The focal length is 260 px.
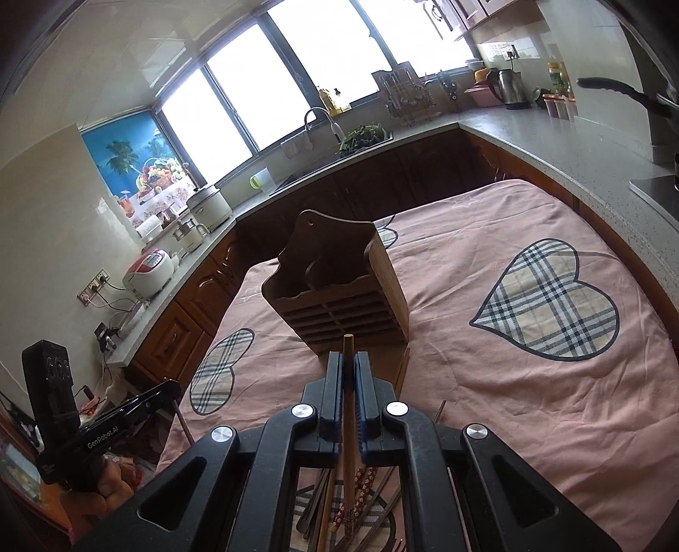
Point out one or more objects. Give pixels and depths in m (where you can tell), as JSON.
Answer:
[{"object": "light wooden chopstick", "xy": [348, 424]}, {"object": "wooden utensil holder", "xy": [340, 293], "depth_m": 0.284}]

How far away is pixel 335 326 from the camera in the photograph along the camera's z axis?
325 millimetres

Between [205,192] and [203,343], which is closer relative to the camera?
[203,343]

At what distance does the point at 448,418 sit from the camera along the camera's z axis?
0.731 feet

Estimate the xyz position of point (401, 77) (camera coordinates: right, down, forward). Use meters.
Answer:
(0.337, -1.276, 1.143)

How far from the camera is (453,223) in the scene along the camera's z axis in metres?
0.465

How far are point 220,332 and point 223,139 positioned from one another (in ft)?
6.834

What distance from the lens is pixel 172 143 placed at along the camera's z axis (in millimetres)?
1793

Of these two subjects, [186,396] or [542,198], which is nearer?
[542,198]

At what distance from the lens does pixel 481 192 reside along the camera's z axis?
1.628 ft

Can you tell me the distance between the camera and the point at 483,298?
1.019ft

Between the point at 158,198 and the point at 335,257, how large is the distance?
2.141m

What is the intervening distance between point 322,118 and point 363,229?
164.1cm

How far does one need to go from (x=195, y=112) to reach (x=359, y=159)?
1779 millimetres

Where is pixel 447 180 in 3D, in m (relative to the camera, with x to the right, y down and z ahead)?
(0.521, -0.565, 1.181)

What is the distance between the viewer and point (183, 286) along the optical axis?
3.601ft

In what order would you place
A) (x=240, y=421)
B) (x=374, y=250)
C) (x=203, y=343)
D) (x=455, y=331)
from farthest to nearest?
(x=203, y=343), (x=240, y=421), (x=455, y=331), (x=374, y=250)

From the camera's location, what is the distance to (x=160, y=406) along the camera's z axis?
0.554ft
